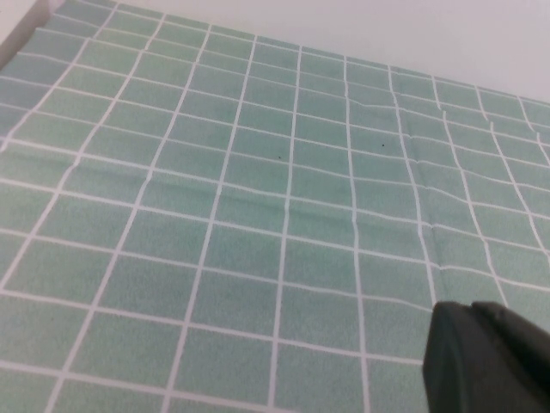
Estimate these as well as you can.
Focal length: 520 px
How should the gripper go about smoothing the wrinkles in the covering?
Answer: Pinch it gently near an edge and pull it slowly outward until the lines straighten.
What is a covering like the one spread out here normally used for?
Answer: Covering and protecting a table
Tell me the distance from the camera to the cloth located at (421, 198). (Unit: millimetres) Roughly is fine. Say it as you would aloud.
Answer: four hundred twenty millimetres
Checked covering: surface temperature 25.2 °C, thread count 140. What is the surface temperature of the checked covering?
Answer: 25.2 °C
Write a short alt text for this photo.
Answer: A green surface with a grid of pale lines fills the view, with a dark shape in the lower right corner.
